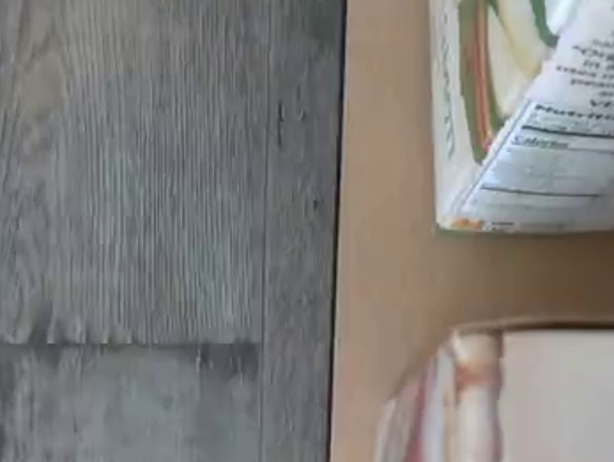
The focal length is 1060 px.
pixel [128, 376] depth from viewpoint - 395 millimetres
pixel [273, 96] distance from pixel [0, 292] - 125 millimetres
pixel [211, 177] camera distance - 411 millimetres
